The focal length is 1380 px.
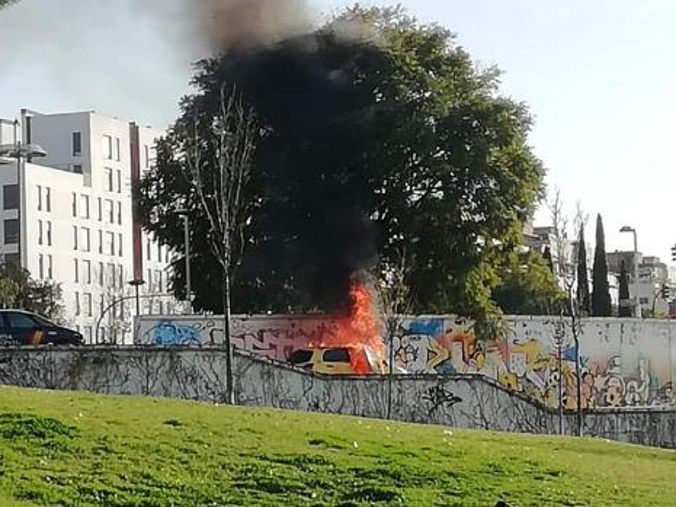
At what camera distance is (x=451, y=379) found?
3713 centimetres

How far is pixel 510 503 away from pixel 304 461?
109 inches

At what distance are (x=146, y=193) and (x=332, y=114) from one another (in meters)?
10.6

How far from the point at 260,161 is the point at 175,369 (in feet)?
61.4

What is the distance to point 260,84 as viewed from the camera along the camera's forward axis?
165 feet

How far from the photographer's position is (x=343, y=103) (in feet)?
168

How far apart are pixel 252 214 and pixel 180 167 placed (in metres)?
4.87

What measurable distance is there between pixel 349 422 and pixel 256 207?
29260 millimetres

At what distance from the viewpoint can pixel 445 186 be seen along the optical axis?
2025 inches

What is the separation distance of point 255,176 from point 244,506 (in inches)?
1452

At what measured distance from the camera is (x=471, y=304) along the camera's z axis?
5150cm

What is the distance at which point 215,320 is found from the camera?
45655 mm

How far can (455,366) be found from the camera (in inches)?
2007

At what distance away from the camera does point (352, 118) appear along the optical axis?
2004 inches

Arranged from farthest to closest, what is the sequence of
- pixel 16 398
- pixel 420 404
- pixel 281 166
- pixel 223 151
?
1. pixel 281 166
2. pixel 223 151
3. pixel 420 404
4. pixel 16 398

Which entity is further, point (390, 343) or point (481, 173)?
point (481, 173)

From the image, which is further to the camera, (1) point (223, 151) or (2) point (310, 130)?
(2) point (310, 130)

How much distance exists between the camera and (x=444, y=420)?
36686 millimetres

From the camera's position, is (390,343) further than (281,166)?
No

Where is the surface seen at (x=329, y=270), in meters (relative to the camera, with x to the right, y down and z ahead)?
(-0.32, 0.65, 51.20)

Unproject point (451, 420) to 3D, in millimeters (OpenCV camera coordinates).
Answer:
(2998, 4422, 36660)

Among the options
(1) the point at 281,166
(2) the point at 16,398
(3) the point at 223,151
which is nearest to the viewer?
(2) the point at 16,398

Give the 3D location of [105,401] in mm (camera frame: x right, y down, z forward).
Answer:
(-3746, 2388, 22170)
